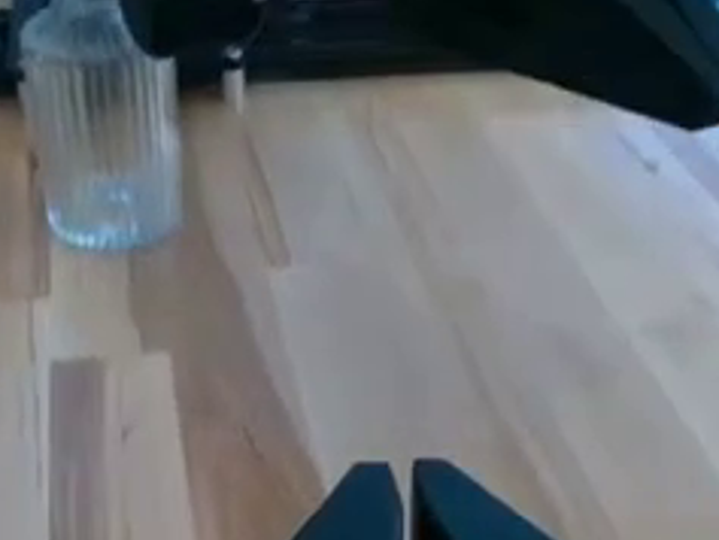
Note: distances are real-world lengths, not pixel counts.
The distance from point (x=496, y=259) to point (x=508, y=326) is 46 mm.
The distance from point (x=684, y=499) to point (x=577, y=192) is 192 mm.
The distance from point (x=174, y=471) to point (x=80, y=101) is 157 mm.
